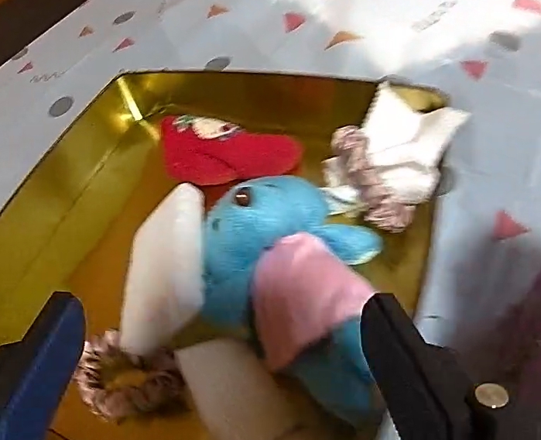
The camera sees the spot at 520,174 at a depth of 304 millimeters.
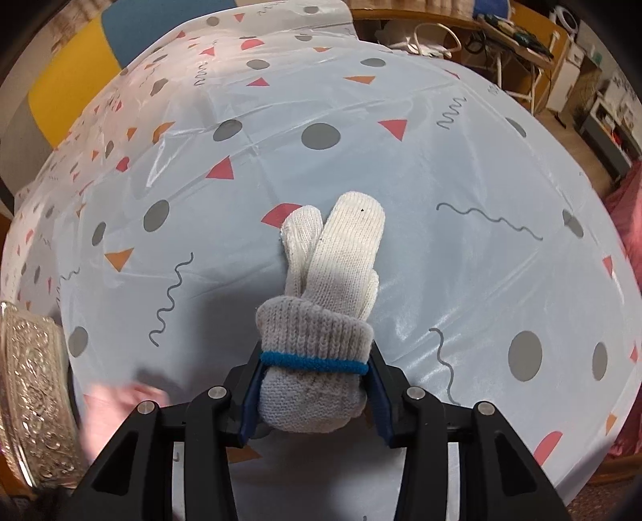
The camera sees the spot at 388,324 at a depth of 125 millimeters.
